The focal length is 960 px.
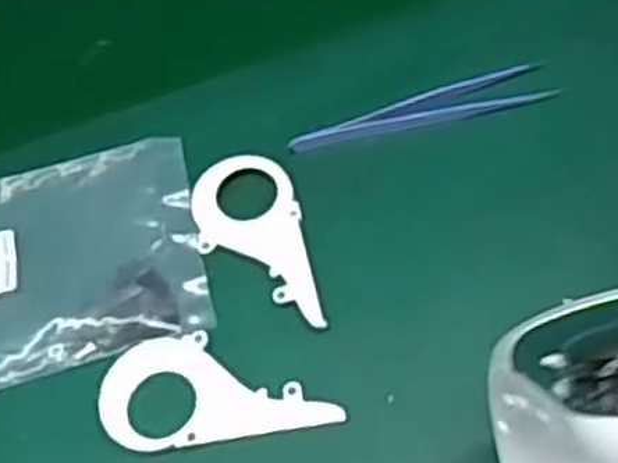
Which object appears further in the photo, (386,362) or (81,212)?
(81,212)

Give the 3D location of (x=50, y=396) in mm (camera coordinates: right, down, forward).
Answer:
(-101, 65, 413)

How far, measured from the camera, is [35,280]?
44.1cm

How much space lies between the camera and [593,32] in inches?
18.98

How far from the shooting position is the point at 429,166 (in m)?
0.448

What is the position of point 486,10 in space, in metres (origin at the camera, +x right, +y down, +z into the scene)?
(0.101, -0.126, 0.532)

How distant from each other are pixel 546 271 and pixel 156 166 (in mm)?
186

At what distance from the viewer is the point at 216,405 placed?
15.83 inches

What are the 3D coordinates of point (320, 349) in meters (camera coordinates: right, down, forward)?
(0.006, 0.048, 0.407)

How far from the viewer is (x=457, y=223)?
0.433 metres

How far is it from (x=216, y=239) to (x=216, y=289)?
0.078 ft

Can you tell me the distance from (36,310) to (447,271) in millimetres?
176

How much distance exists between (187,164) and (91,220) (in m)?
0.049

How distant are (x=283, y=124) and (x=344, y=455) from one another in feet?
0.552

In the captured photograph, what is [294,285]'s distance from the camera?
16.56 inches

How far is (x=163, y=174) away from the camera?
45.8 centimetres

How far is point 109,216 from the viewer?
0.451 m

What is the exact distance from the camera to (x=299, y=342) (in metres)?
0.409

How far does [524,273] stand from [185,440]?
15.4 centimetres
